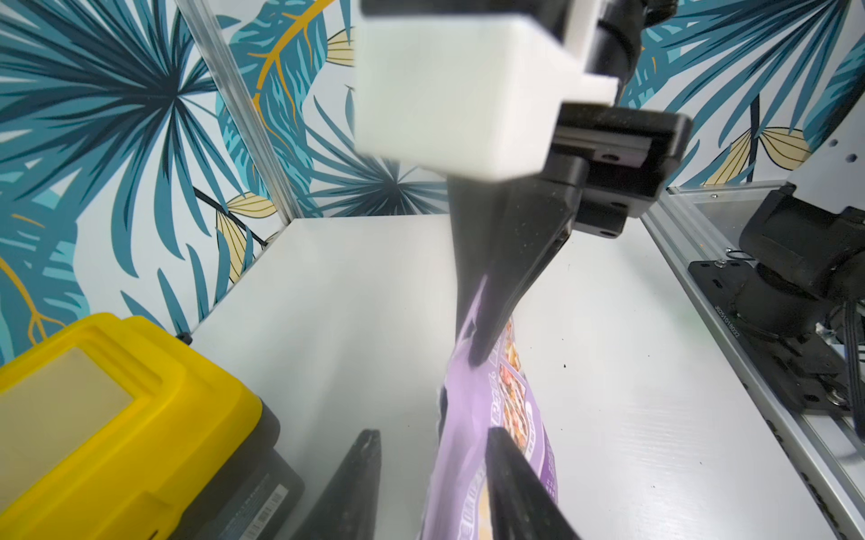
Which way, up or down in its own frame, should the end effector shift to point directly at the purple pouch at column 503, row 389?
down
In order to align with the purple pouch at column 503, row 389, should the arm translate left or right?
right
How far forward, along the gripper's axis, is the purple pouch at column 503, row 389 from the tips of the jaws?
about 4.9 centimetres
